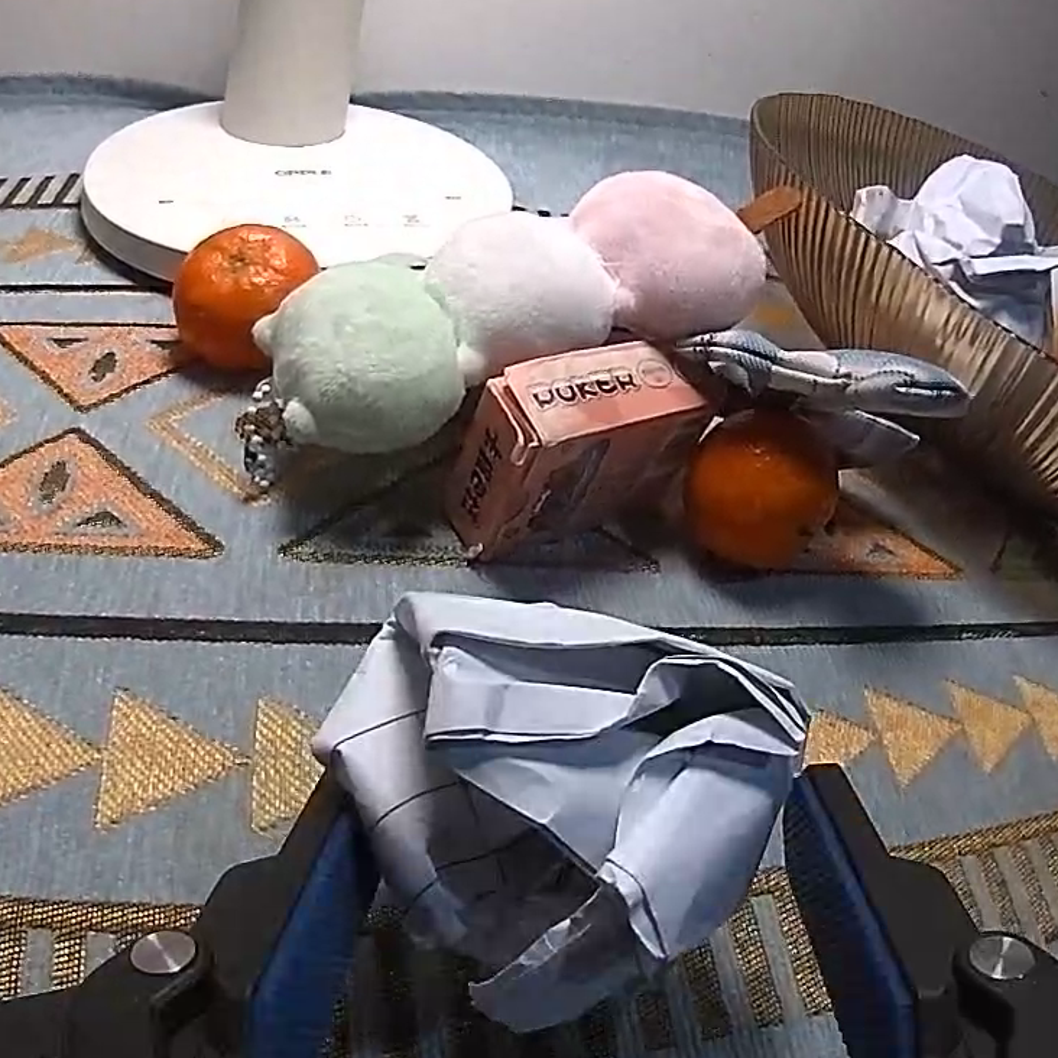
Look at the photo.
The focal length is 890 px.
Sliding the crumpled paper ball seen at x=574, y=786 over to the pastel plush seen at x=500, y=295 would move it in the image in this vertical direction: up.
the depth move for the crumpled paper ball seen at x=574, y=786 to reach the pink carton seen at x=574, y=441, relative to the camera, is farther
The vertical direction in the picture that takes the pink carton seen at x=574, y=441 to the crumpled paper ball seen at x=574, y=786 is down.
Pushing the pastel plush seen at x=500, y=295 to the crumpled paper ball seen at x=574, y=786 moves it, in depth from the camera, closer
